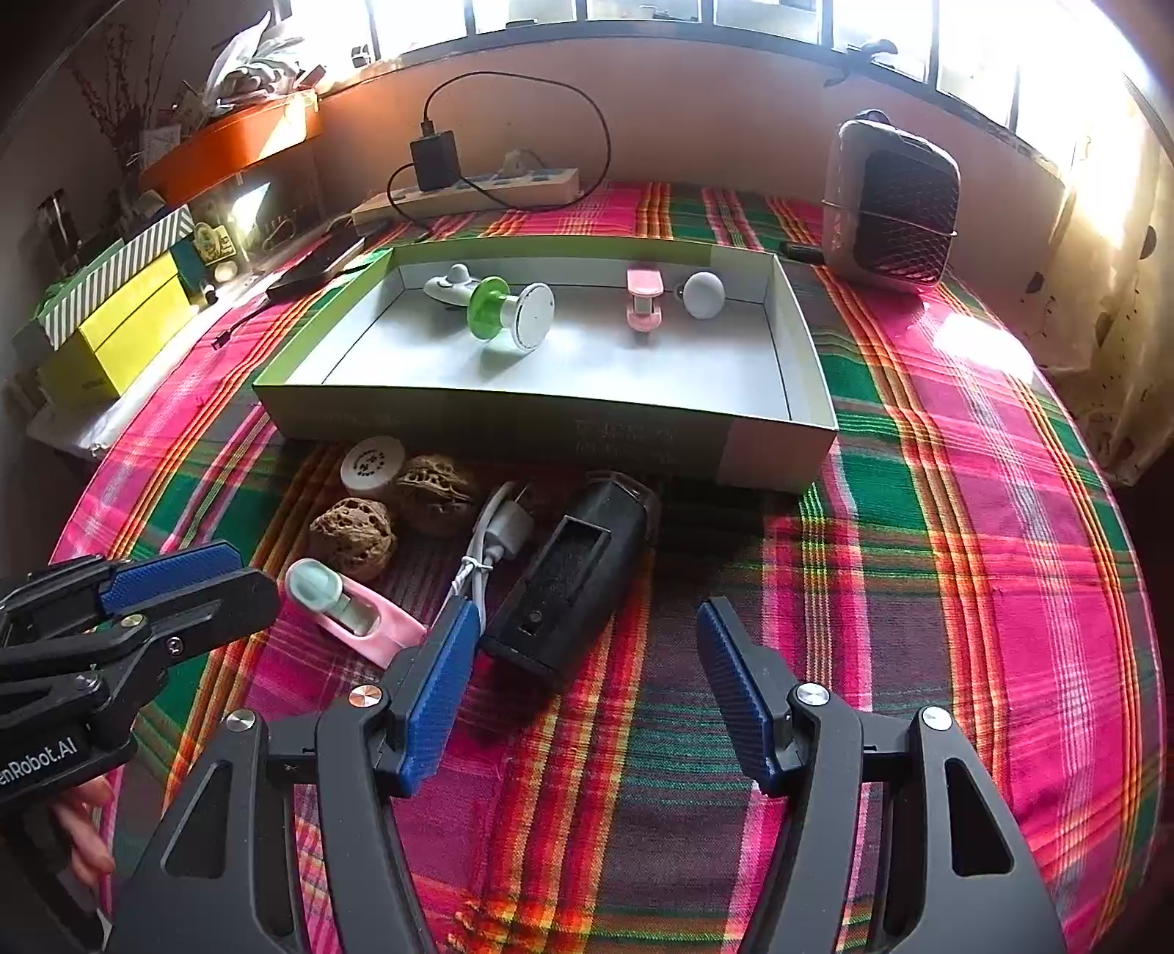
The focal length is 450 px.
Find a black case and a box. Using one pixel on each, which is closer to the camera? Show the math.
Black case: pixel (568, 580), depth ≈ 11.7 cm
Box: pixel (544, 432), depth ≈ 15.4 cm
Comparison: 11.7 < 15.4
Closer: black case
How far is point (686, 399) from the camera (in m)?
0.189
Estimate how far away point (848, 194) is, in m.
0.219
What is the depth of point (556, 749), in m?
0.109
